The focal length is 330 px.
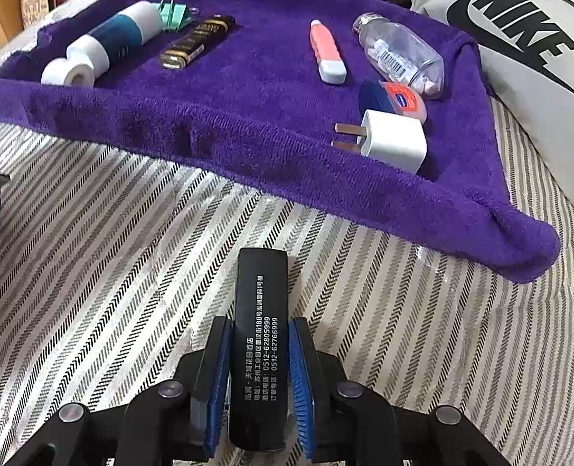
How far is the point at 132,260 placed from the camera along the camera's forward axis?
0.430ft

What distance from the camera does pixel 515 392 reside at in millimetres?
113

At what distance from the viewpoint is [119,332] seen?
11.5 cm

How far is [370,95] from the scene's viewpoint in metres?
0.170

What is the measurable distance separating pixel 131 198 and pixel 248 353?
0.095 metres

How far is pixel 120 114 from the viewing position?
0.134 m

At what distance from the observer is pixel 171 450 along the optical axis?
5.9 cm

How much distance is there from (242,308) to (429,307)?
82mm

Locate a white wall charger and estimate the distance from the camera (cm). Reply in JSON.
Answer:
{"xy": [389, 140], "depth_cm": 13.7}

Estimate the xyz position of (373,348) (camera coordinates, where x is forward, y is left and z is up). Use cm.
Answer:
(12.3, -3.5, -4.6)

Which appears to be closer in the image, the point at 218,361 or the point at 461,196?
the point at 218,361

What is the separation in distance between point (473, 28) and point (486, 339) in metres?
0.238

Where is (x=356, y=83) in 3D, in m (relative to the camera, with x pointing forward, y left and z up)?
(0.197, -0.047, 0.099)

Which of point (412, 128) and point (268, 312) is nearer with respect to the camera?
point (268, 312)

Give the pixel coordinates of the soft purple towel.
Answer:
[252, 119]

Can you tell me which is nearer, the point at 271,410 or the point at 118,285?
the point at 271,410

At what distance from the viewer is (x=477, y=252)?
124 millimetres

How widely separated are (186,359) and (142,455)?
0.042m

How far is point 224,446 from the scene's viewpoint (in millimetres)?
98
